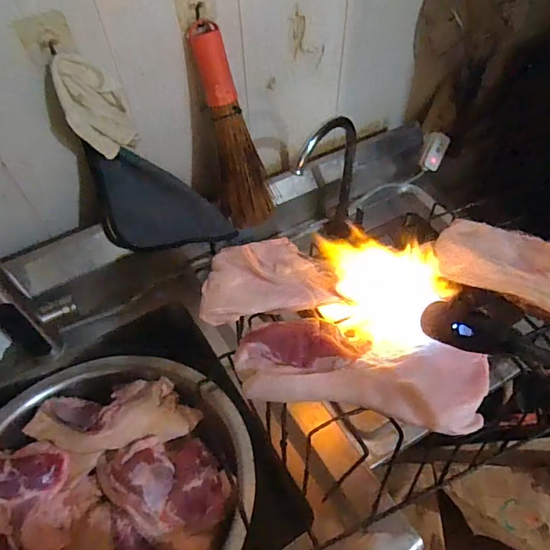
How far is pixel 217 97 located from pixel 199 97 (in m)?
0.04

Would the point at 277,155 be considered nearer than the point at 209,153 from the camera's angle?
No

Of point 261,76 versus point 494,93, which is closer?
point 261,76

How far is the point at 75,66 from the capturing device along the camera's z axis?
0.57 meters

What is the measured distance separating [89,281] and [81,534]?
0.36m

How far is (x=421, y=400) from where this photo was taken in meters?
0.37

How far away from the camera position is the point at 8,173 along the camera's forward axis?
65.1 cm

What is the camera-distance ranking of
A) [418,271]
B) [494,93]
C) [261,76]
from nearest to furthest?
1. [418,271]
2. [261,76]
3. [494,93]

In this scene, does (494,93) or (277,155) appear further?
(494,93)

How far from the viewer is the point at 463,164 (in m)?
1.23

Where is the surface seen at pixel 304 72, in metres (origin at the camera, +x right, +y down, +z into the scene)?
(0.054, -0.365, 0.797)

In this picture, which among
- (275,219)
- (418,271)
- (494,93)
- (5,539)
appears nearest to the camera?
(418,271)

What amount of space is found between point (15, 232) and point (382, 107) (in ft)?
2.50

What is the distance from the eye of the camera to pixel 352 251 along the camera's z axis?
0.48 metres

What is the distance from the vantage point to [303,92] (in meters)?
0.83

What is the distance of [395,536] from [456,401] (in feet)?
0.92

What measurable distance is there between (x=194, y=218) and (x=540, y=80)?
3.203 feet

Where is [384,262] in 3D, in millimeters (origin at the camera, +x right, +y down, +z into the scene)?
(117, -13, 473)

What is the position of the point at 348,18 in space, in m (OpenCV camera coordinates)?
(0.126, -0.440, 0.757)

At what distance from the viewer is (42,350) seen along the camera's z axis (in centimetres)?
68.1

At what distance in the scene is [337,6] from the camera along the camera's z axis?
28.83 inches

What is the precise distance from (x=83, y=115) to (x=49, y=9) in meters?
0.12

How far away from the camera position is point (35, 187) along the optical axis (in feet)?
2.25
